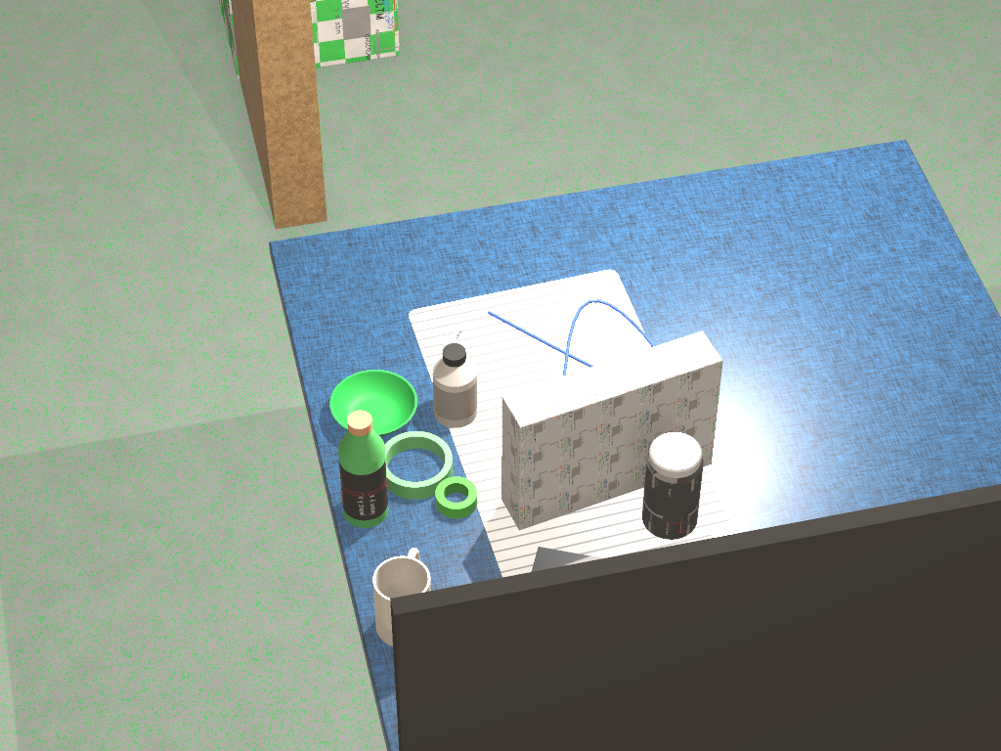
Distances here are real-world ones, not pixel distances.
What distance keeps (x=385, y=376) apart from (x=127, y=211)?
1.65m

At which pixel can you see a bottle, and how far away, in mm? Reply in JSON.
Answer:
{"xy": [363, 472], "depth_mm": 2725}

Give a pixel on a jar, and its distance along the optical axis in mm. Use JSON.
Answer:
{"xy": [673, 485], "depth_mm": 2706}

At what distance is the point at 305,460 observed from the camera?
13.193ft

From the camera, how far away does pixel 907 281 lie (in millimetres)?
3099

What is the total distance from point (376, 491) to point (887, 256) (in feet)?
2.77

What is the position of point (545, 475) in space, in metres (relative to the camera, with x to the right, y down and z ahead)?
(0.056, 0.123, 2.743)

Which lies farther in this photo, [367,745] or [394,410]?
[367,745]

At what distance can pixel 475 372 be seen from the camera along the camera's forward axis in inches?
113.03

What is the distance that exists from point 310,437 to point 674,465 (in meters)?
1.47

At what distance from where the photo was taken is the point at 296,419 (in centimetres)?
408.5

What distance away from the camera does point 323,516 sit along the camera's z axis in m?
3.93

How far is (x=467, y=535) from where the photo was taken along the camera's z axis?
279.7cm

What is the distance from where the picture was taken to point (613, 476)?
2803mm

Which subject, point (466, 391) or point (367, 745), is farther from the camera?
point (367, 745)

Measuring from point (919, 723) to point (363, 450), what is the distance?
731 millimetres

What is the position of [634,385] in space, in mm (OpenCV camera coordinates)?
(162, 12, 2699)

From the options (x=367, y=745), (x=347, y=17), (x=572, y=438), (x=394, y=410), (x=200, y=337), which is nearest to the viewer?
(x=572, y=438)

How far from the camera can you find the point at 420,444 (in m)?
2.89
